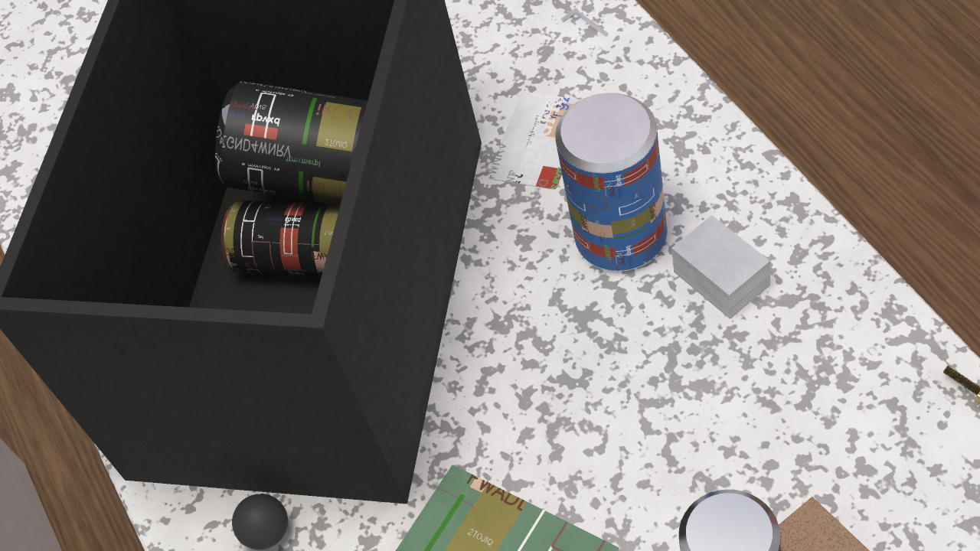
What's the camera's distance to the point at (442,193) (mm)?
Approx. 1013 mm
Checking: how far is the bolt located at (963,382) from my camera right now (mm)?
Approx. 936 mm
Range to the jar located at (287,141) (mm)?
Approx. 991 mm
